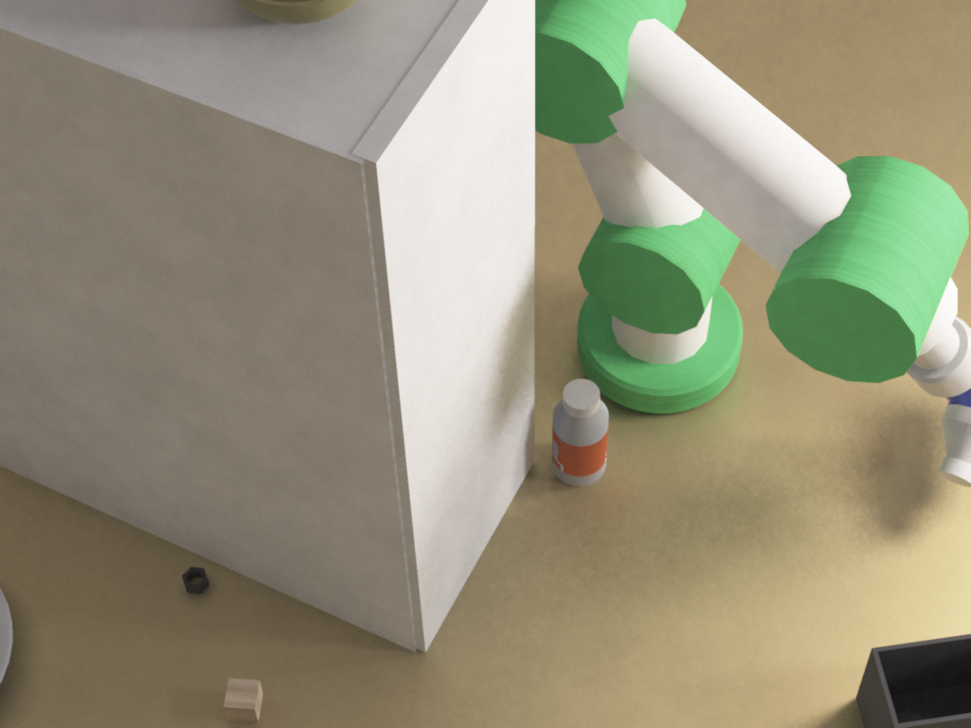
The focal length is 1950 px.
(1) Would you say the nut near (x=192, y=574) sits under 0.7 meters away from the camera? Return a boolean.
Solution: False
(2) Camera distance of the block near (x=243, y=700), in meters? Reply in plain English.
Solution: Approximately 1.51 meters.
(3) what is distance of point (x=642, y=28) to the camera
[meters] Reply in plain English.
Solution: About 1.41 meters.
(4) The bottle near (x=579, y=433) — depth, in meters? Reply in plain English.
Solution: Roughly 1.58 meters.
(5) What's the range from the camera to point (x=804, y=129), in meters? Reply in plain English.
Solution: Looks like 1.87 meters.
